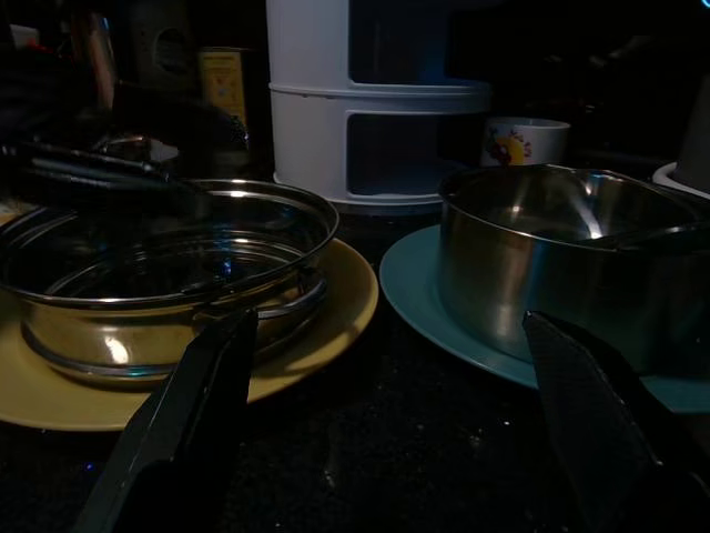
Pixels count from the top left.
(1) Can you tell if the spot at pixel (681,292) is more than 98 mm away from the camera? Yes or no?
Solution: Yes.
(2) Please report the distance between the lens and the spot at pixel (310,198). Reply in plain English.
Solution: Depth: 282 mm.
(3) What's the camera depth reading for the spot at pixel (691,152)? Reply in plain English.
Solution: Maybe 365 mm.
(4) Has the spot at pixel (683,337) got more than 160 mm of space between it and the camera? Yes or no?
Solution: Yes.
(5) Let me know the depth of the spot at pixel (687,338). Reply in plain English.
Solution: 202 mm.
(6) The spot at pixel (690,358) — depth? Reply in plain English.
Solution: Close to 207 mm.
